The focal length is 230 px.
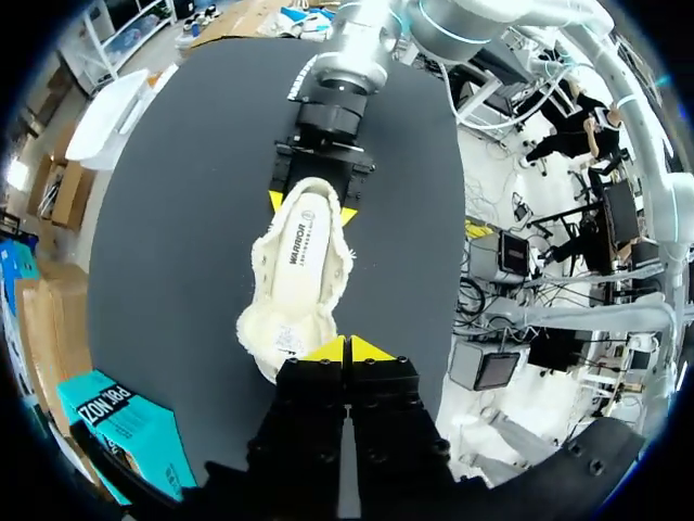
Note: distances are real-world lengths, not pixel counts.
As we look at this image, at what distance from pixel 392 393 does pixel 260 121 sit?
0.403 meters

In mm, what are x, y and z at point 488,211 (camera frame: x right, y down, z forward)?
(975, -312, 1375)

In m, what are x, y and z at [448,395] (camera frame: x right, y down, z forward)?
(0.617, 0.873, 1.139)

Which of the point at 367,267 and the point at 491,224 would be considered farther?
the point at 491,224

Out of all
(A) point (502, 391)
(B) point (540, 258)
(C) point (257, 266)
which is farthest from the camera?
(A) point (502, 391)

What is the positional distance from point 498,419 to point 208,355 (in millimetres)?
1879

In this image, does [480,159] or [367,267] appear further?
[480,159]

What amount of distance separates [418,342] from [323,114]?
325 mm

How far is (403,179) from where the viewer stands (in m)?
0.351

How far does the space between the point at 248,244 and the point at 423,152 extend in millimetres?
328

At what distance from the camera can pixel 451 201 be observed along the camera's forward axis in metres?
0.365

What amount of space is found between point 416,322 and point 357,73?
0.345 metres

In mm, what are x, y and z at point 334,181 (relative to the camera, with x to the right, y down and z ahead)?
(-22, -109, 327)

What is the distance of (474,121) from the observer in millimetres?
1297

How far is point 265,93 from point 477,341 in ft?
4.347

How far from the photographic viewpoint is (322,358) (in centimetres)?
9.1

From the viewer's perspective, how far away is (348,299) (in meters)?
0.309

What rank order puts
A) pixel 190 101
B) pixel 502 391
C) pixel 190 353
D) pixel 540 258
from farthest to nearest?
pixel 502 391 → pixel 540 258 → pixel 190 101 → pixel 190 353

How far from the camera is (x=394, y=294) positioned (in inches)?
12.70

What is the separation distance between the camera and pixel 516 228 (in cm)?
142.3

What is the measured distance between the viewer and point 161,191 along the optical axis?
0.269 metres

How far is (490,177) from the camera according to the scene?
142.9cm

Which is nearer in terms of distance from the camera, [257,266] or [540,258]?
[257,266]
